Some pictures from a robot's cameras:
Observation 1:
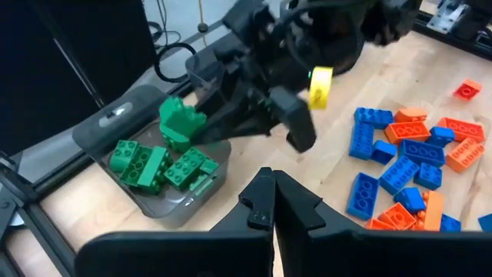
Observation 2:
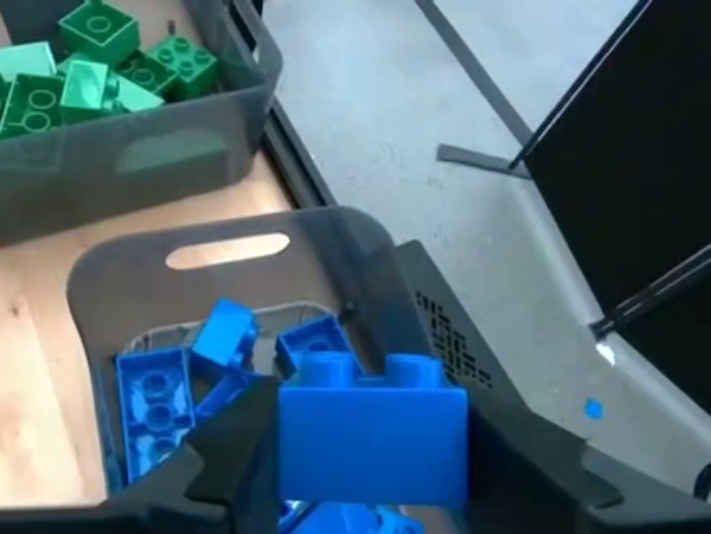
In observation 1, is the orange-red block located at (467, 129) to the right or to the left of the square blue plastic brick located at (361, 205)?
right
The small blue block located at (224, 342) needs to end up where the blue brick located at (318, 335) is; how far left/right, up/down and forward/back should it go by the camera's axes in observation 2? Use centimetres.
right by 4.5; up by 0.2; forward by 2.1
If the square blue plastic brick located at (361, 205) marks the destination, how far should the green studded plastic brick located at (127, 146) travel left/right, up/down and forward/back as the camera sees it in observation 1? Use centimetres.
right by 35.9; down by 8.4; back by 3.7
